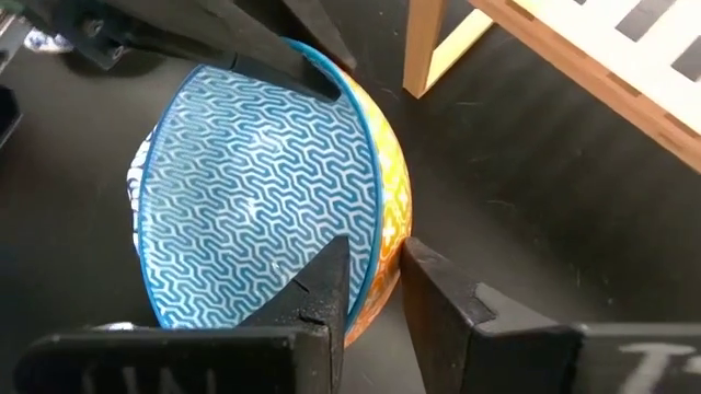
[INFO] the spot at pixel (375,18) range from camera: 34.4 cm.
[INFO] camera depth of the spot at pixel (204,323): 13.6 cm.
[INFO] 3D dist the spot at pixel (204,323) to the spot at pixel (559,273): 27.2 cm.
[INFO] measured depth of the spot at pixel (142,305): 32.0 cm.
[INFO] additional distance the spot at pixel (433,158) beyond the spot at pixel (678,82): 17.6 cm.
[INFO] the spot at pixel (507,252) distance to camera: 29.4 cm.
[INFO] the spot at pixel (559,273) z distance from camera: 28.7 cm.
